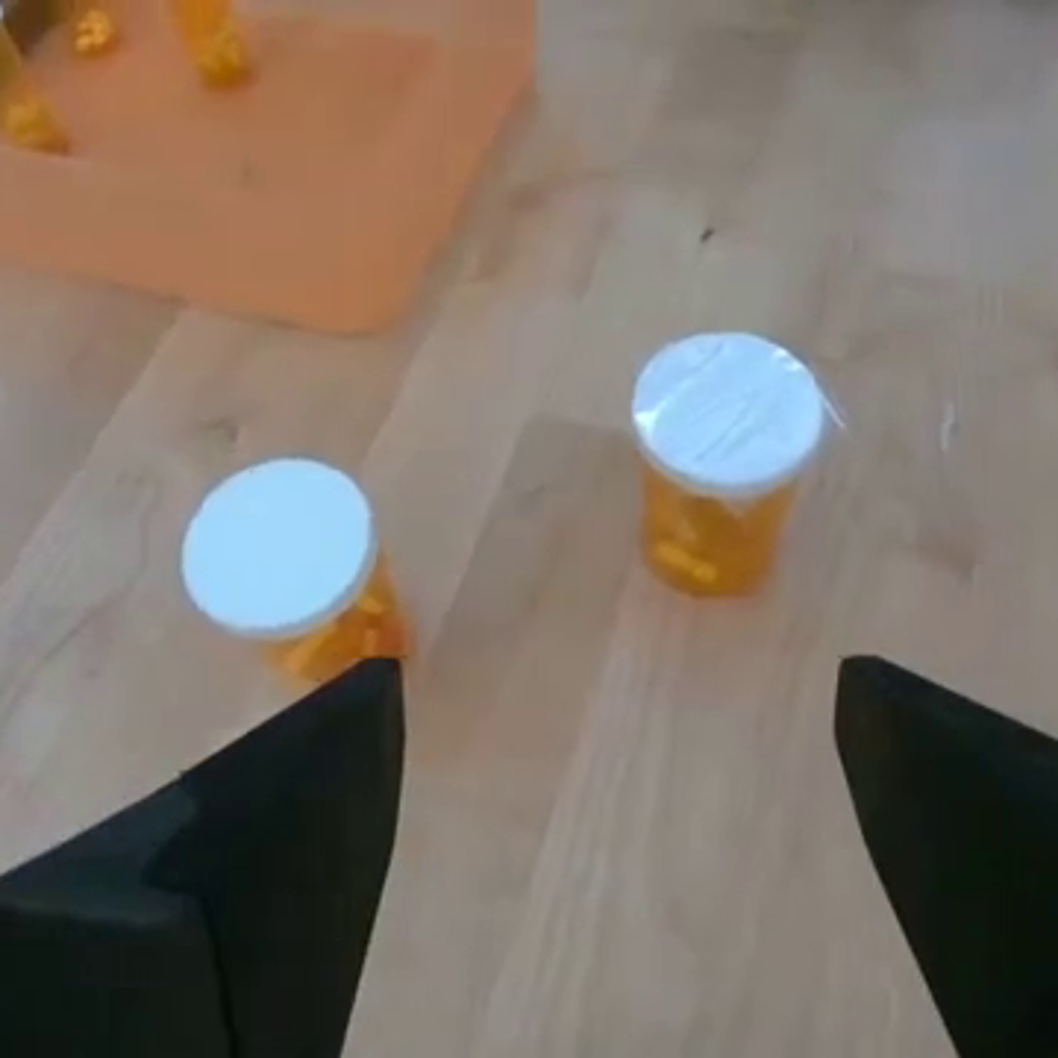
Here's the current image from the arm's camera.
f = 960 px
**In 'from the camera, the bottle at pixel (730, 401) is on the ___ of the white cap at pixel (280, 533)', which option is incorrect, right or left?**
left

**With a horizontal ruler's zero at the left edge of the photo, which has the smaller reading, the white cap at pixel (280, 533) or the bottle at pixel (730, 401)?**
the white cap

